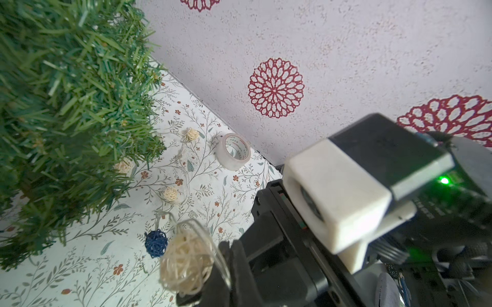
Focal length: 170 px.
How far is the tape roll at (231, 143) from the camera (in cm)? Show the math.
Actual size ≈ 10.4 cm
Edges: (220, 164), (244, 140)
Size in the image = √((244 − 220)² + (164 − 140)²) = 34 px
Distance from the camera = focal length × actual size ÷ size in the image = 170 × 10.4 ÷ 34 = 52.0 cm
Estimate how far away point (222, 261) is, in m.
0.07
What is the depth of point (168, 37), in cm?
59.6
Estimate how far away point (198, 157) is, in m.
0.46
